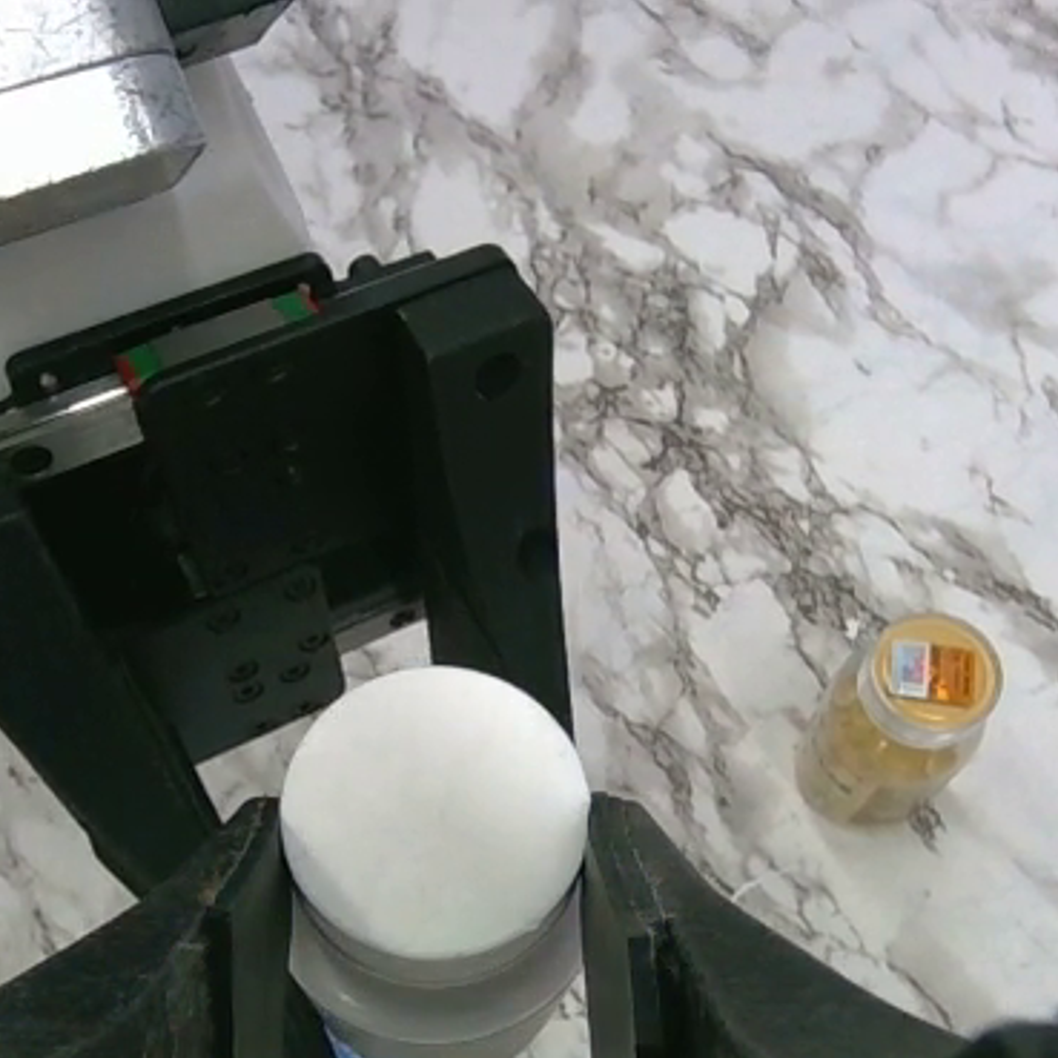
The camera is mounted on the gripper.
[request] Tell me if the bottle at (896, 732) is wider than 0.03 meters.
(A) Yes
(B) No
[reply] A
